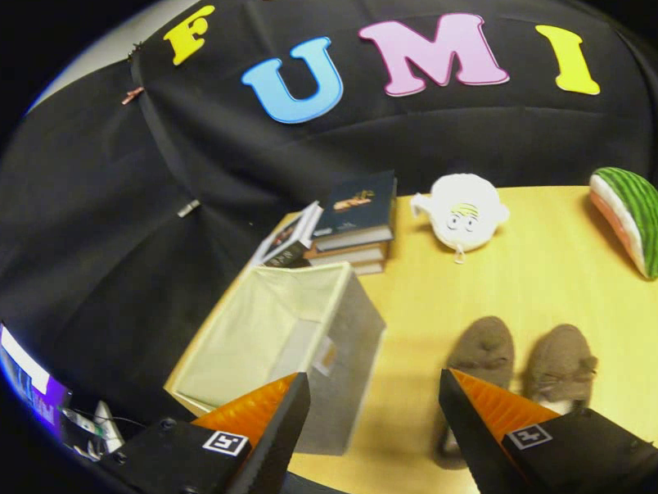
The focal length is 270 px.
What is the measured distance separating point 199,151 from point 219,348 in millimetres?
917

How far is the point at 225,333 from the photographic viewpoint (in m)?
0.377

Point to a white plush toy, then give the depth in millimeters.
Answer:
(462, 210), 438 millimeters

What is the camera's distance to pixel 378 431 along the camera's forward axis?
0.882 ft

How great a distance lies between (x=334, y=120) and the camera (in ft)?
2.434

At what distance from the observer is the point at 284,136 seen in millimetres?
824

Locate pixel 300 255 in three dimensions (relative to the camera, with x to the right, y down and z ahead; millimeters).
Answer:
(-63, 20, 588)

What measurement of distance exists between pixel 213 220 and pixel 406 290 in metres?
0.935

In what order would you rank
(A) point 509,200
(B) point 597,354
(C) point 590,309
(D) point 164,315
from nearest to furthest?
(B) point 597,354
(C) point 590,309
(A) point 509,200
(D) point 164,315

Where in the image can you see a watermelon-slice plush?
[637, 220]

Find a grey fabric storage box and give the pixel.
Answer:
(335, 355)

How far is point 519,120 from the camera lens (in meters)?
0.531

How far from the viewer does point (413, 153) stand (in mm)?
732

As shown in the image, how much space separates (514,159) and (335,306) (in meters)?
0.726

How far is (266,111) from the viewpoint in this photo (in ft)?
2.546

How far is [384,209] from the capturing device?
19.63 inches

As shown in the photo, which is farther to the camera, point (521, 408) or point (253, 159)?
point (253, 159)

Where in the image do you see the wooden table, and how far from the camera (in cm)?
[548,282], 32.2 cm

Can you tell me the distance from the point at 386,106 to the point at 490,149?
33.2cm

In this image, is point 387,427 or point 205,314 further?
point 205,314

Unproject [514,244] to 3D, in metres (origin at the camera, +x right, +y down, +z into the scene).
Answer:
(0.349, -0.012, 0.424)
